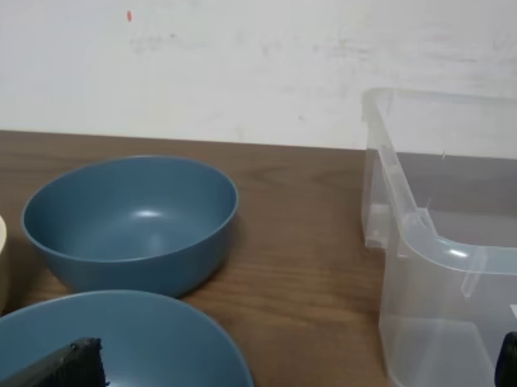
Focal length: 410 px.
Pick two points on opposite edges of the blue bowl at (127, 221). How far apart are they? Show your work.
True span ~ 15.5 cm
Opposite edges: (22, 218), (228, 229)
Span in the image = sqrt((228 - 22)**2 + (229 - 218)**2) = 206 px
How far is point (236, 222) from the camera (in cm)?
42.9
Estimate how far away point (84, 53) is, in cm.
54.1
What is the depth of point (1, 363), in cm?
23.0
